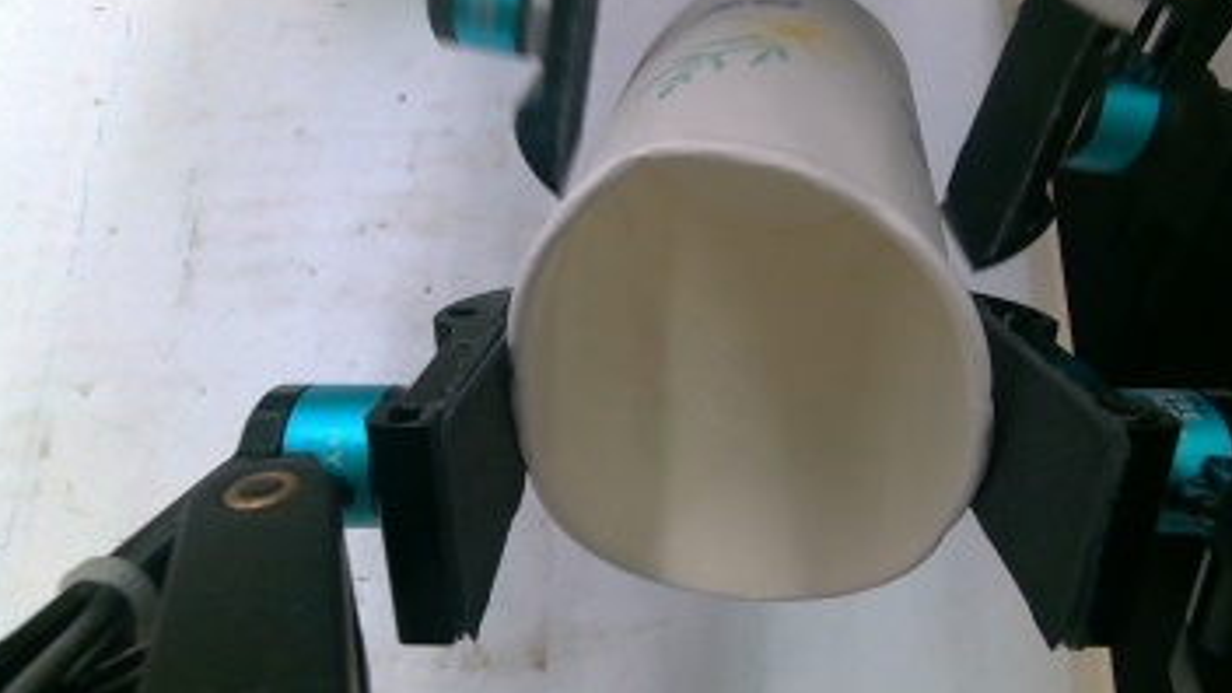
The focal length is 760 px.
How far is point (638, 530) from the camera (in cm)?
9.8
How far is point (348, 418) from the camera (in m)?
0.08
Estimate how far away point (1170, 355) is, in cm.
32.5
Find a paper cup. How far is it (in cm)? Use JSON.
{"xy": [754, 411], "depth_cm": 10.0}
